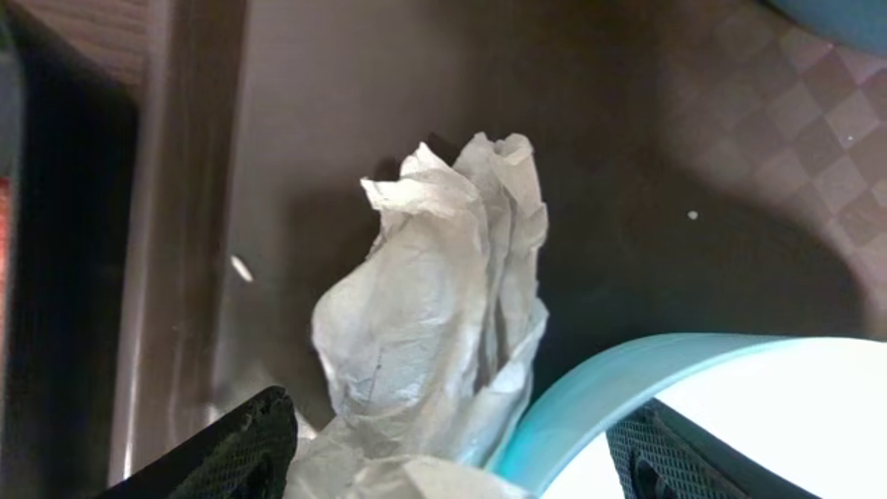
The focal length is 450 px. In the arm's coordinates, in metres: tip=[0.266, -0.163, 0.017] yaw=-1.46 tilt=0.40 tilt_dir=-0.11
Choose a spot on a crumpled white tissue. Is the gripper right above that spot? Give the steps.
Crumpled white tissue: at (431, 319)
Spot straight below the gripper: (442, 409)
Error right in the picture ≈ -0.002 m
Error up in the picture ≈ 0.018 m
Picture right, in the arm's axes = (cos(yaw), sin(yaw)) = (cos(-1.46), sin(-1.46)) = (0.111, -0.994)
Picture up, in the arm's axes = (-sin(yaw), cos(yaw)) = (0.994, 0.111)
Move = error right × picture right + error up × picture up = -0.002 × (0.111, -0.994) + 0.018 × (0.994, 0.111) = (0.018, 0.004) m
Target = tip + move = (0.266, -0.163) + (0.018, 0.004) = (0.284, -0.159) m
Length of the move = √(0.018² + 0.004²) = 0.018 m
Lined up (within 0.02 m)? 0.018 < 0.02, so yes
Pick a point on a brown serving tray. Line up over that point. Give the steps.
Brown serving tray: at (348, 111)
Spot straight below the gripper: (442, 409)
Error right in the picture ≈ -0.023 m
Error up in the picture ≈ 0.067 m
Picture right, in the arm's axes = (cos(yaw), sin(yaw)) = (cos(-1.46), sin(-1.46)) = (0.111, -0.994)
Picture up, in the arm's axes = (-sin(yaw), cos(yaw)) = (0.994, 0.111)
Move = error right × picture right + error up × picture up = -0.023 × (0.111, -0.994) + 0.067 × (0.994, 0.111) = (0.064, 0.030) m
Target = tip + move = (0.266, -0.163) + (0.064, 0.030) = (0.330, -0.133) m
Length of the move = √(0.064² + 0.030²) = 0.071 m
Lined up already (within 0.02 m)? 0.071 ≥ 0.02, so no
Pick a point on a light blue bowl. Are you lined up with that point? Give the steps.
Light blue bowl: at (624, 374)
Spot straight below the gripper: (442, 409)
Error right in the picture ≈ 0.039 m
Error up in the picture ≈ 0.008 m
Picture right, in the arm's axes = (cos(yaw), sin(yaw)) = (cos(-1.46), sin(-1.46)) = (0.111, -0.994)
Picture up, in the arm's axes = (-sin(yaw), cos(yaw)) = (0.994, 0.111)
Move = error right × picture right + error up × picture up = 0.039 × (0.111, -0.994) + 0.008 × (0.994, 0.111) = (0.012, -0.038) m
Target = tip + move = (0.266, -0.163) + (0.012, -0.038) = (0.278, -0.201) m
Length of the move = √(0.012² + (-0.038)²) = 0.040 m
Lined up (within 0.02 m)? 0.040 ≥ 0.02, so no
